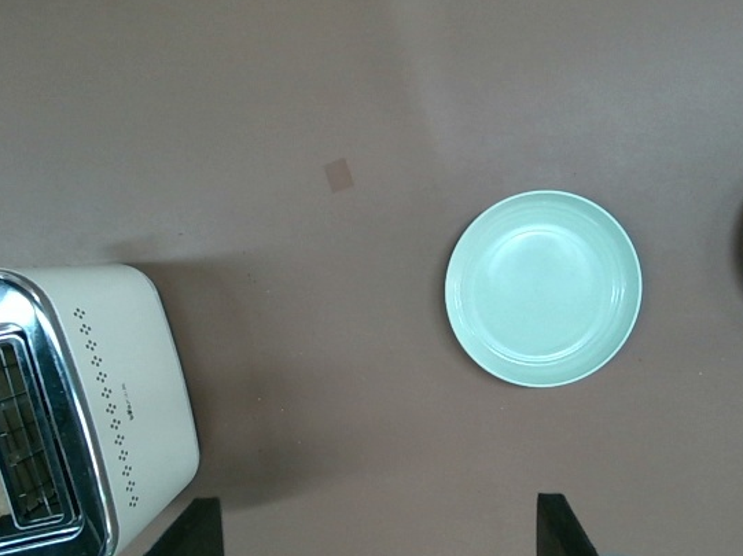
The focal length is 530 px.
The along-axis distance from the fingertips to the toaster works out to 221 mm.
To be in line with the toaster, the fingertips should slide 234 mm left.
